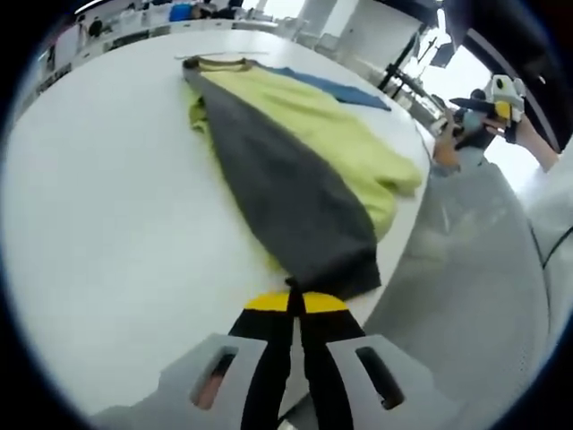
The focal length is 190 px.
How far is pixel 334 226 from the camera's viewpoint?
147mm

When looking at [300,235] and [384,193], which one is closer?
[300,235]

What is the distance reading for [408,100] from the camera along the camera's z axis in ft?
5.569

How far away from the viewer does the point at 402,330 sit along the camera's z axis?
0.141 meters

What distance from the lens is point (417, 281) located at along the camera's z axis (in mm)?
181

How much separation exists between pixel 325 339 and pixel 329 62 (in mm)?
922

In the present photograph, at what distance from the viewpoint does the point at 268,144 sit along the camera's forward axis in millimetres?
172

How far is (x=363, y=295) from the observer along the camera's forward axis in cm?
14.2

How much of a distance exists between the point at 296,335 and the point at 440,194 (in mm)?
344

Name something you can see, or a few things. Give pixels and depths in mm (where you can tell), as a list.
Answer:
- white table [98, 233]
- grey sleeve [282, 192]: 155 mm
- collar [215, 63]: 271 mm

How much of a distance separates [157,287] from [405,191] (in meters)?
0.311

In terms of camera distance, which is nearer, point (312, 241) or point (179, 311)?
point (179, 311)

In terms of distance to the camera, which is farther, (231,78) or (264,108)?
(231,78)

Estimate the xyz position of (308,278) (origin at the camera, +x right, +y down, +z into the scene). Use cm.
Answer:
(0.9, 4.4, 11.8)

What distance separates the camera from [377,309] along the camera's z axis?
0.153 m

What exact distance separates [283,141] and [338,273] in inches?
5.24

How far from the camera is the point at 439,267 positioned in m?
0.200

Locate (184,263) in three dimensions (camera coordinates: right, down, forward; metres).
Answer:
(-0.073, 0.036, 0.109)
